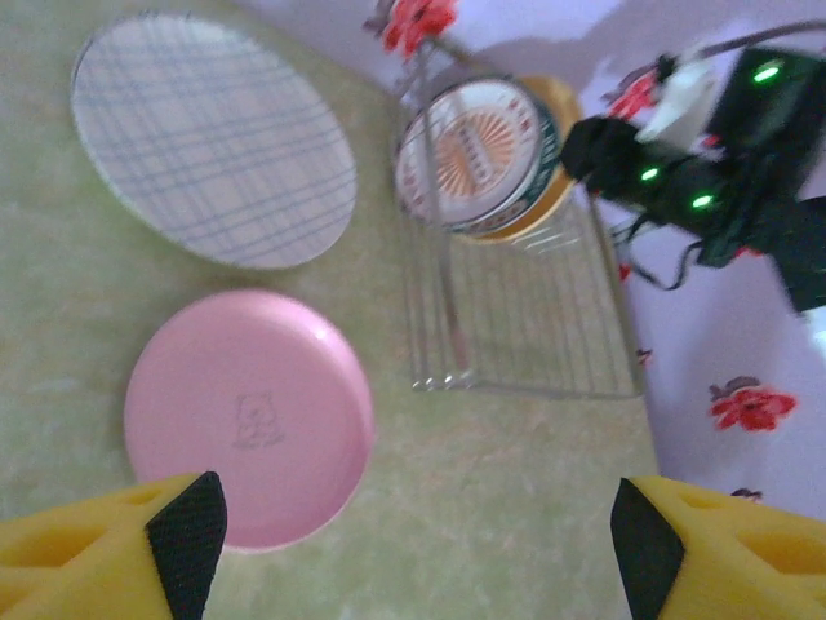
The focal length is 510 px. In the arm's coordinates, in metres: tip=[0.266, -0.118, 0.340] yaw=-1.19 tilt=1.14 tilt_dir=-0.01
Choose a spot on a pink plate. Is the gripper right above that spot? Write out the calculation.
Pink plate: pixel (251, 393)
Going straight down, the gripper lands at: (92, 538)
Offset right in the image ≈ 0.083 m
Offset up in the image ≈ 0.114 m
Image right, in the arm's axes = (cos(yaw), sin(yaw)) = (cos(-1.19), sin(-1.19)) = (0.372, -0.928)
Image up, in the arm's axes = (-sin(yaw), cos(yaw)) = (0.928, 0.372)
Move = offset right · image right + offset up · image up = 0.083 · (0.372, -0.928) + 0.114 · (0.928, 0.372) = (0.137, -0.035) m
New position = tip + move = (0.266, -0.118) + (0.137, -0.035) = (0.403, -0.153) m
Length of the move = √(0.137² + (-0.035)²) = 0.141 m
Lined up (within 0.02 m)? 0.141 ≥ 0.02, so no
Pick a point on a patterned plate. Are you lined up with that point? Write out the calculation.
Patterned plate: pixel (204, 132)
Going straight down, the gripper lands at: (92, 538)
Offset right in the image ≈ -0.009 m (as if seen from straight overhead; perspective puts the point's pixel right of the landing spot)
Offset up in the image ≈ 0.330 m
Image right, in the arm's axes = (cos(yaw), sin(yaw)) = (cos(-1.19), sin(-1.19)) = (0.372, -0.928)
Image up, in the arm's axes = (-sin(yaw), cos(yaw)) = (0.928, 0.372)
Move = offset right · image right + offset up · image up = -0.009 · (0.372, -0.928) + 0.330 · (0.928, 0.372) = (0.303, 0.131) m
New position = tip + move = (0.266, -0.118) + (0.303, 0.131) = (0.569, 0.013) m
Length of the move = √(0.303² + 0.131²) = 0.330 m
Lined up (within 0.02 m)? 0.330 ≥ 0.02, so no
